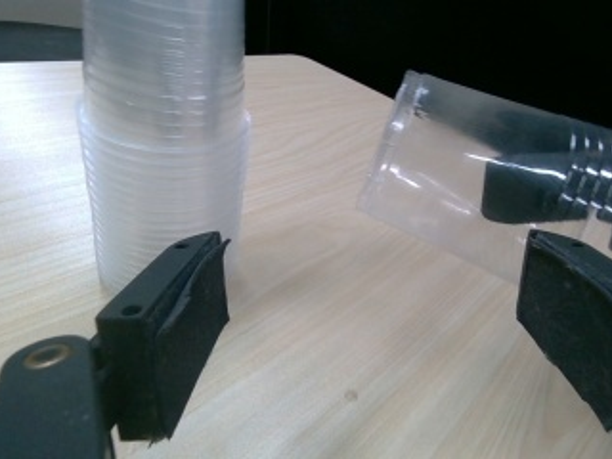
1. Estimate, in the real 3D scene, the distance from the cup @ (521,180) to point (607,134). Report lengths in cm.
approx 3.2 cm
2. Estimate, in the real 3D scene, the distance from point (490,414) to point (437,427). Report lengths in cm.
approx 3.2 cm
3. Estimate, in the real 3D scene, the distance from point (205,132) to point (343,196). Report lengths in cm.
approx 18.5 cm
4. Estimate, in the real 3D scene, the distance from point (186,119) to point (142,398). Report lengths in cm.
approx 11.6 cm
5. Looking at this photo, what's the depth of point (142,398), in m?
It's roughly 0.070 m from the lens.
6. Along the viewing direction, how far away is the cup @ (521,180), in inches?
5.4 in or so.
